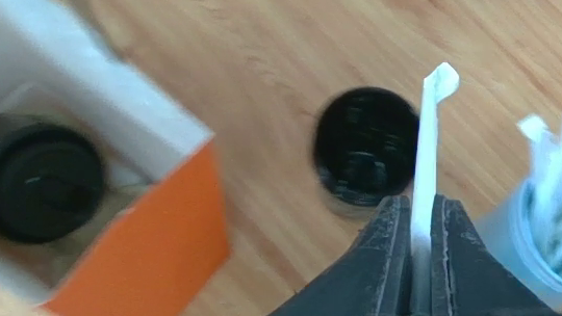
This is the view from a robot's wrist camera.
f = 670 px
Of the spot at pixel <302, 157> and the spot at pixel <204, 145>, which sits deeper in the scene?
Answer:
spot at pixel <302, 157>
Between the spot at pixel <58, 251> and the spot at pixel <461, 41>, what's closest to the camera?
Answer:
spot at pixel <58, 251>
I'm checking: the spot at pixel <311, 56> further than 400 millimetres from the camera? (yes/no)
Answer:
yes
The spot at pixel <461, 41> and the spot at pixel <311, 56>: distance? Use millimeters. Roughly is fine.
Answer:
158
Work out how far the spot at pixel <132, 187> is from the camera's viewpoint. Use millimeters. Roughly is fine.
Answer:
616
Work out how far the spot at pixel <16, 243> is from the camera's viewpoint. Use millimeters. Roughly is fine.
Answer:
533
